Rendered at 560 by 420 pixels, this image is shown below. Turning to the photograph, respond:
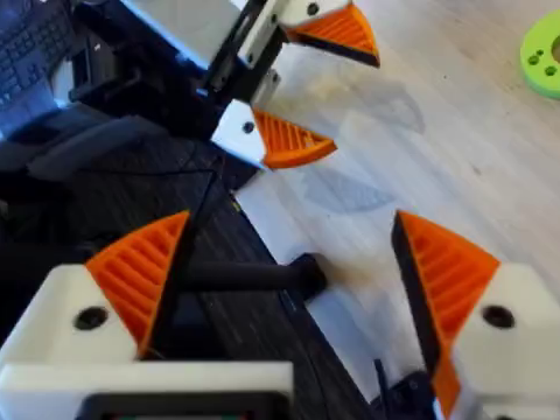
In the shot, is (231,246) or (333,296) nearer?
(333,296)

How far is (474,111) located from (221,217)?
1193 mm

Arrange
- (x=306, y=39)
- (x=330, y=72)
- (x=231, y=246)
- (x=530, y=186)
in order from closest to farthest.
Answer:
(x=306, y=39)
(x=530, y=186)
(x=330, y=72)
(x=231, y=246)

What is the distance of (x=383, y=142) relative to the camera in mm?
484

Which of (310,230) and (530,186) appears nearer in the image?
(530,186)

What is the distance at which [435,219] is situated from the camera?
1.463 ft

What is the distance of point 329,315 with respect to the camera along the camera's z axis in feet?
1.577

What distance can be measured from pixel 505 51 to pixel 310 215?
27.1cm

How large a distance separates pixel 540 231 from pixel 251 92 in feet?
0.984

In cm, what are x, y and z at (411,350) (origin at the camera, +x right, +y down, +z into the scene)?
(13.4, 14.4, 43.7)

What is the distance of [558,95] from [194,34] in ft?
1.121

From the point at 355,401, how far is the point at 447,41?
3.512 feet

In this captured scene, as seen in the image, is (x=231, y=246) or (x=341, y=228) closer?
(x=341, y=228)

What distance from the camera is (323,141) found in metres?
0.324

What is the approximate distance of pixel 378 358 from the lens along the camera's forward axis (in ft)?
1.477

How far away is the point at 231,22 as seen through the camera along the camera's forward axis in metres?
0.354

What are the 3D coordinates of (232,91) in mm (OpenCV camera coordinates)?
(-40, -101, 362)

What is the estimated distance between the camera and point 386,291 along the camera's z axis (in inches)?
18.00

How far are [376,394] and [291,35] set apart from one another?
0.365 meters

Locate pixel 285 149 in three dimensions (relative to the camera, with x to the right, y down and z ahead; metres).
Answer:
(0.004, -0.046, 0.325)

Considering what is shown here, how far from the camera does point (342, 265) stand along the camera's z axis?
0.483 metres

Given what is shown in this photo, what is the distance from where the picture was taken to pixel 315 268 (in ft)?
1.575

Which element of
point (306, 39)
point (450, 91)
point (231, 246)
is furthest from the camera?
point (231, 246)
